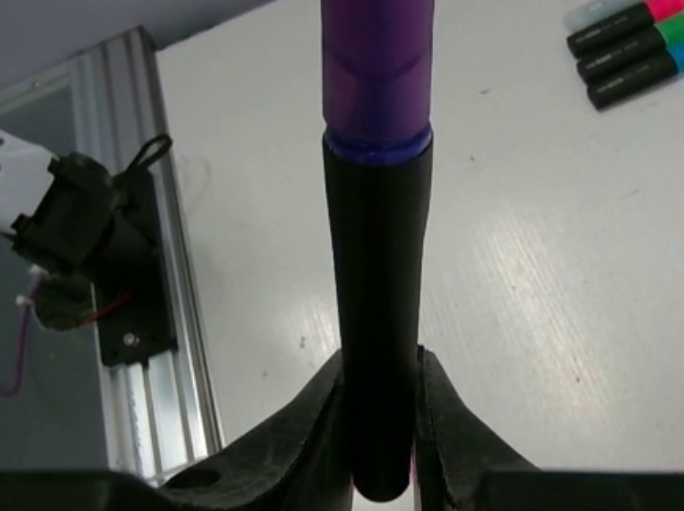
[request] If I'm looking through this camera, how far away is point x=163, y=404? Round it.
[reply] About 54 cm
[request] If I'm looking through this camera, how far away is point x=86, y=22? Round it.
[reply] About 73 cm
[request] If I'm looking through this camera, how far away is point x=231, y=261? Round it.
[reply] About 58 cm
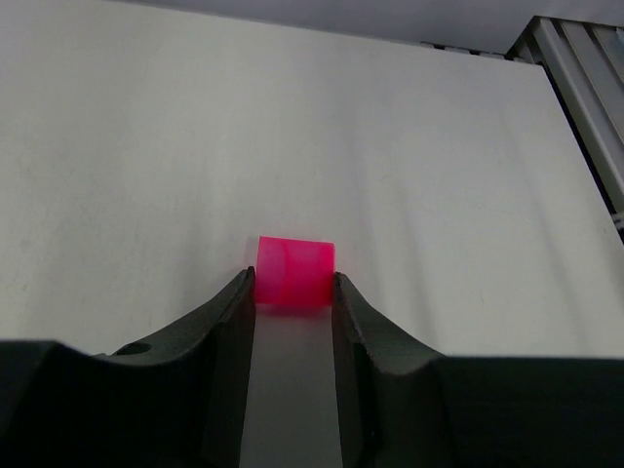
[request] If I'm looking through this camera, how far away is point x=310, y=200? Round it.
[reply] About 18 cm
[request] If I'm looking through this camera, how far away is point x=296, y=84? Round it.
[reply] About 22 cm
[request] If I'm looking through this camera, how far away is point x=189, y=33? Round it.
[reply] About 22 cm
